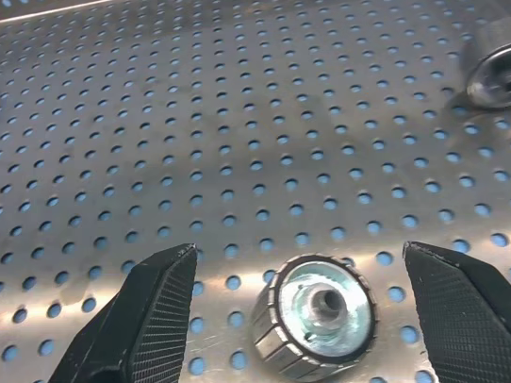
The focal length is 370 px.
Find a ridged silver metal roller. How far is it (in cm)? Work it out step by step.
Location: (314, 312)
Edge pixels: (276, 371), (353, 269)
Apparent size = sqrt((353 - 276)**2 + (371 - 269)**2) = 128 px
Physical size ~ 5.2 cm
Distance = focal length * physical size / apparent size = 370 * 5.2 / 128 = 15.0 cm
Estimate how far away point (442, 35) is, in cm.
25.9
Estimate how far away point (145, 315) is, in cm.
6.8
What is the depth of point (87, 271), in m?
0.19
